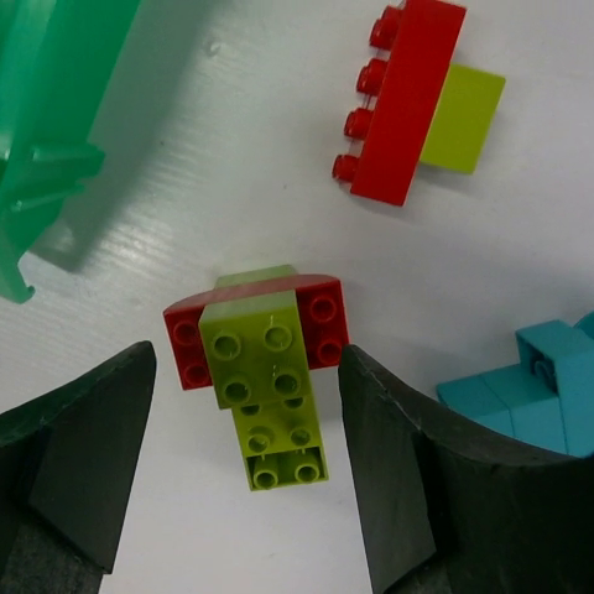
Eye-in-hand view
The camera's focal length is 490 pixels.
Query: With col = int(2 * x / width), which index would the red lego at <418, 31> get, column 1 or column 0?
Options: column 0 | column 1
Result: column 1
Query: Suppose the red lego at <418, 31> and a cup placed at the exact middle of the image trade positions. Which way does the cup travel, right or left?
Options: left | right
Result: right
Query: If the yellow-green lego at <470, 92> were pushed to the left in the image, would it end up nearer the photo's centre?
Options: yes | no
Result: yes
